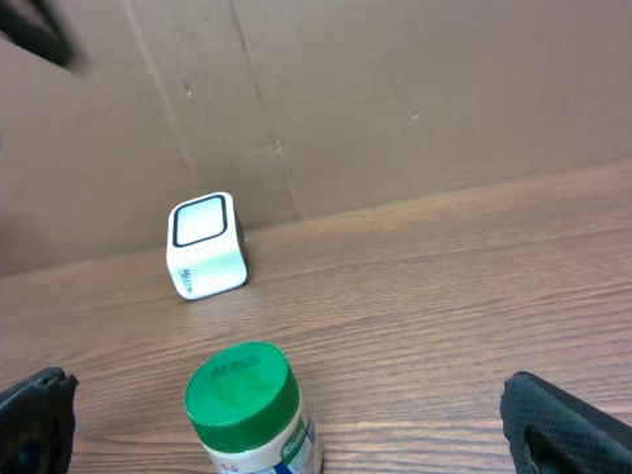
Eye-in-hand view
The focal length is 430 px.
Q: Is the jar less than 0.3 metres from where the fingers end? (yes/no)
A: yes
